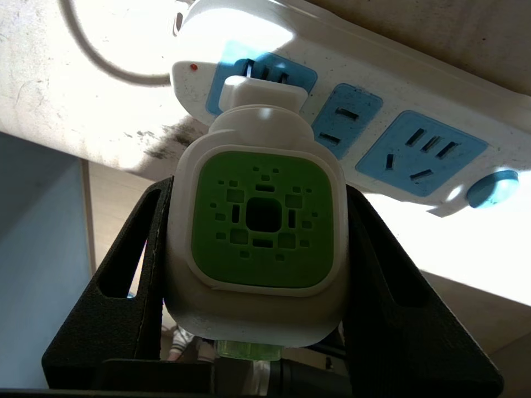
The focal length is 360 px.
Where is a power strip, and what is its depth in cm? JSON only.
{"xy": [425, 129], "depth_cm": 15.6}
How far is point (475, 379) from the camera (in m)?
0.07
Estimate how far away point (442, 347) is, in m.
0.07
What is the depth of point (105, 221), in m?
1.50
